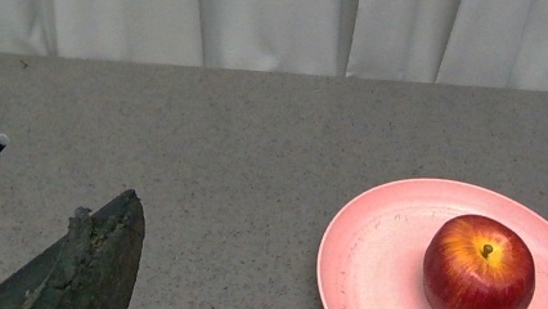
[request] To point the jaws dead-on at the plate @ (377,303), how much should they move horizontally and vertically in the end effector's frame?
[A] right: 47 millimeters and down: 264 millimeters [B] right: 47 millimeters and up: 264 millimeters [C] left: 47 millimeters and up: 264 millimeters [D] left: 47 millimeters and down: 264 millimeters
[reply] [A] right: 47 millimeters and down: 264 millimeters
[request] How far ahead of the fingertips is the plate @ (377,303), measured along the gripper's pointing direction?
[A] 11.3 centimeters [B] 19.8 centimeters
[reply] [B] 19.8 centimeters
